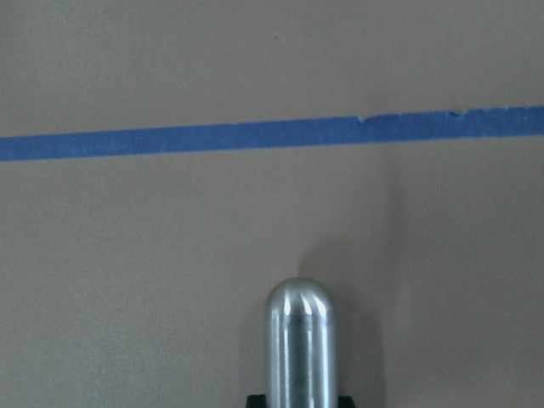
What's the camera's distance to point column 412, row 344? 14.7 centimetres
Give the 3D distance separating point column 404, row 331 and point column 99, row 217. 12.8 centimetres
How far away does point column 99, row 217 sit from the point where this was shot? 16.2 centimetres
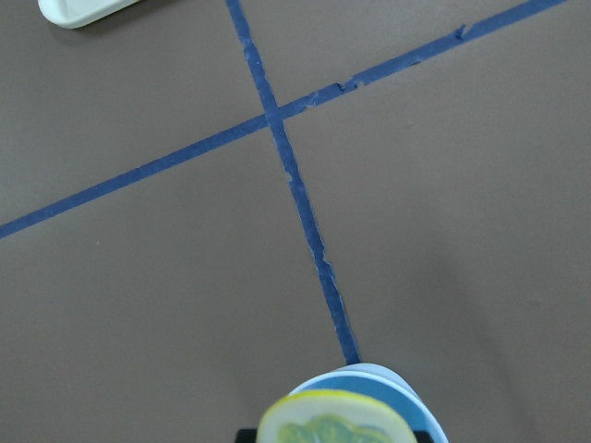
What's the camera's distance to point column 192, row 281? 28.5 centimetres
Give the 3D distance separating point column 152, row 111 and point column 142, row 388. 19.3 centimetres
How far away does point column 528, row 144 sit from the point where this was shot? 24.9 centimetres
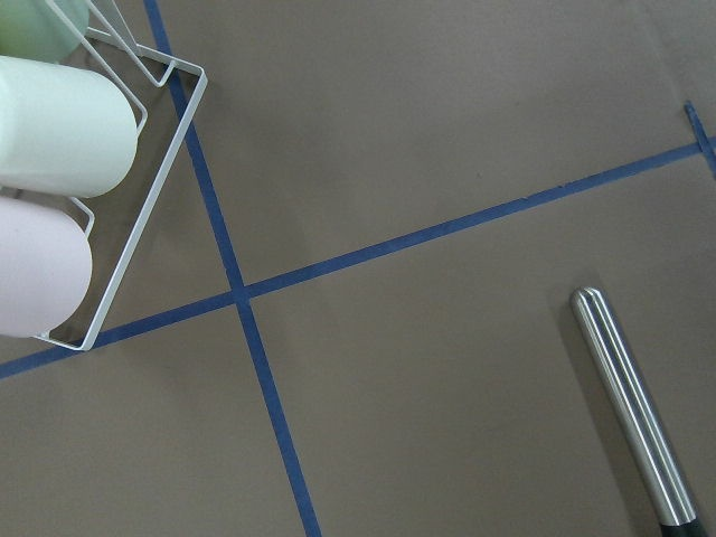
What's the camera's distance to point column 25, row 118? 23.8 centimetres
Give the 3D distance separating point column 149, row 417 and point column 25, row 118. 21.3 centimetres
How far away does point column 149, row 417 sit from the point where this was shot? 36.2 centimetres
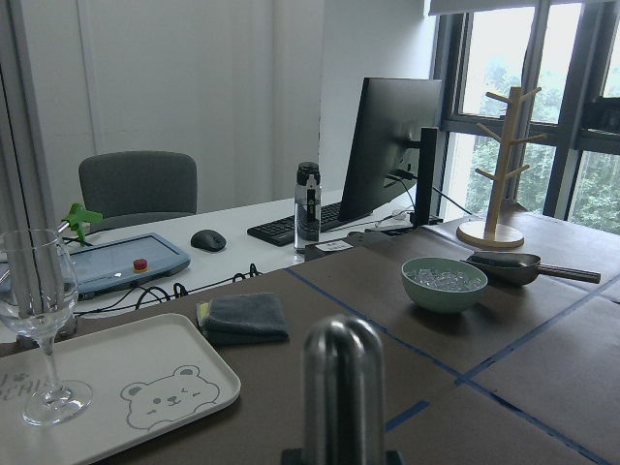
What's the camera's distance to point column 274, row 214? 149.4 centimetres
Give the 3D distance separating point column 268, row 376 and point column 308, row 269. 32.2 centimetres
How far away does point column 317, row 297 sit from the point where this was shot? 75.3 centimetres
